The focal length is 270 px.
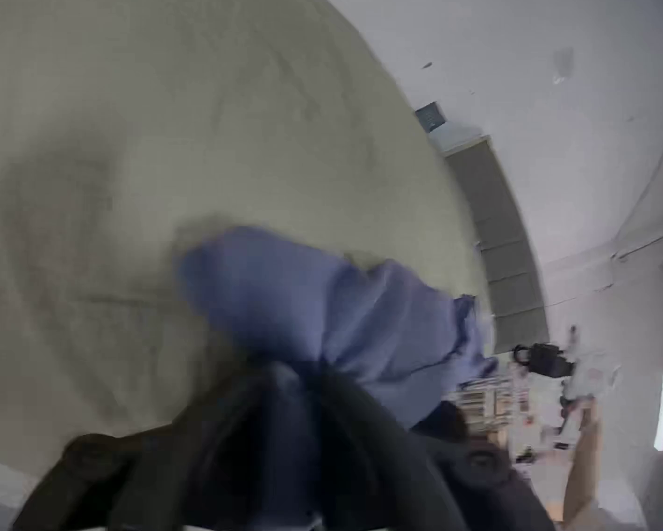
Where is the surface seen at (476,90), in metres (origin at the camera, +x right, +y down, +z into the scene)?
(0.793, -0.865, 1.053)

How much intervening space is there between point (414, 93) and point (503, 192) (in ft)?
2.213

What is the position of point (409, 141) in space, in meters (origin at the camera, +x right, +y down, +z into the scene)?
(0.204, -0.303, 0.602)

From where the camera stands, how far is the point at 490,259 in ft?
3.728

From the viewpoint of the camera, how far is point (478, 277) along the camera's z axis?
3.282ft

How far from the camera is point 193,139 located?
0.397ft

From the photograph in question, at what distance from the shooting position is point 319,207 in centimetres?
20.1

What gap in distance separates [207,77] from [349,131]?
0.187 metres

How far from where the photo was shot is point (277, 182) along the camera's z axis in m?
0.169

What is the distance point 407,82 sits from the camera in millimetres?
1047

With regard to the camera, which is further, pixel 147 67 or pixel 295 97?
pixel 295 97

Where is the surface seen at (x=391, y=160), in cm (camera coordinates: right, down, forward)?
(10.0, -16.4, 39.6)

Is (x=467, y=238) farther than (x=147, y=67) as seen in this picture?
Yes

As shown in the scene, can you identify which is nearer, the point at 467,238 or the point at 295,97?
the point at 295,97

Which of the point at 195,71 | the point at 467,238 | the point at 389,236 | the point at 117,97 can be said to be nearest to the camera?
the point at 117,97

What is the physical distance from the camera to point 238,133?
149 mm

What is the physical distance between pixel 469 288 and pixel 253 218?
2.757 feet

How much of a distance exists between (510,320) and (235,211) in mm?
1266

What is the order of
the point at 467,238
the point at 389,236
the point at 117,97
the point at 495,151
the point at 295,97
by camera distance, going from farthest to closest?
1. the point at 495,151
2. the point at 467,238
3. the point at 389,236
4. the point at 295,97
5. the point at 117,97

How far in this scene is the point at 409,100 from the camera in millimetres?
1145

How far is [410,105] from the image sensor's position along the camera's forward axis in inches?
44.72

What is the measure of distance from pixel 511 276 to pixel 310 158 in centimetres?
121.9

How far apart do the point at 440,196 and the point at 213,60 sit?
28.94 inches
